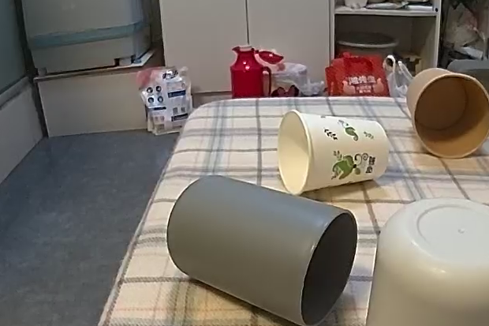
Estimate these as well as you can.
Prompt: Would an on-camera flash light the brown paper cup near (453, 114) less strongly than the grey cup near (259, 258)?
Response: yes

Prompt: Moving the grey cup near (259, 258) and the brown paper cup near (453, 114) only sideways so that one eclipses the other as seen from the camera, which gets eclipsed, the grey cup near (259, 258) or the brown paper cup near (453, 114)?
Response: the brown paper cup

Prompt: Suppose a camera move to centre the brown paper cup near (453, 114) is too small. Which side of centre will the brown paper cup near (453, 114) still be on, left or right?
Response: right

Prompt: To wedge a folded napkin into the gap between the grey cup near (259, 258) and the cream cup near (441, 313), which side of the grey cup near (259, 258) should it go against, from the camera's view: right or left?
Response: right

Prompt: If things can only be pushed leftward in the camera's view, which of the brown paper cup near (453, 114) or the grey cup near (259, 258) should be pushed to widen the gap between them?
Response: the grey cup

Prompt: Which is safer from a crop that removes the top part of the photo, the grey cup near (259, 258) or the cream cup near (441, 313)?
Response: the cream cup

